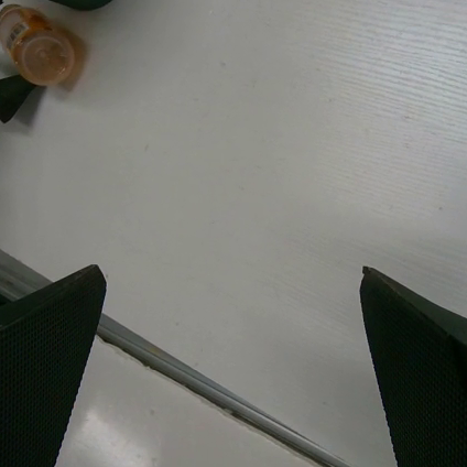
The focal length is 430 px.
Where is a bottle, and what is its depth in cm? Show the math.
Location: (40, 46)
Opposite edges: (10, 5), (61, 81)
Size in the image = √((61 − 10)² + (81 − 5)²) = 92 px
True size ≈ 9.8 cm
Distance = focal length × true size ÷ size in the image = 430 × 9.8 ÷ 92 = 45.8 cm
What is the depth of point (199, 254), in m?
0.440
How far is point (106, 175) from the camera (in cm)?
49.4
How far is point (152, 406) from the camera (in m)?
0.475
